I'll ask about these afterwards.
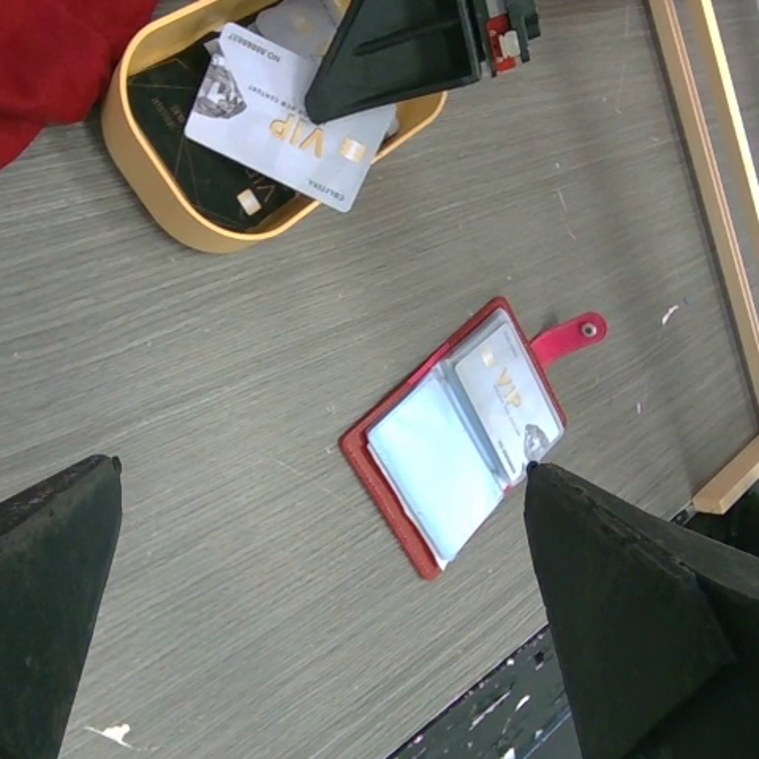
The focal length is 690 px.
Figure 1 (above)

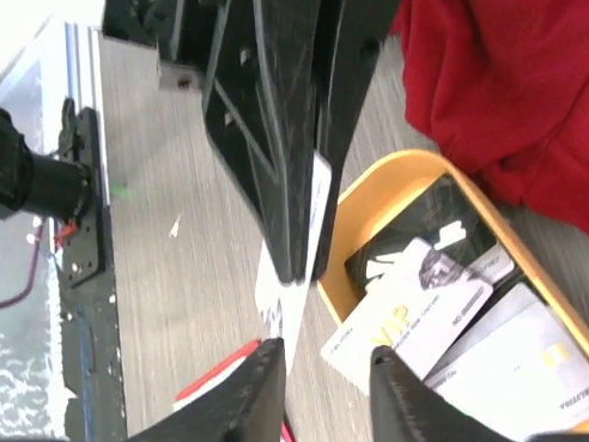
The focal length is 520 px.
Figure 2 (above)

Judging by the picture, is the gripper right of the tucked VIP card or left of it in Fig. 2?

left

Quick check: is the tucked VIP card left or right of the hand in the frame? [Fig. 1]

left

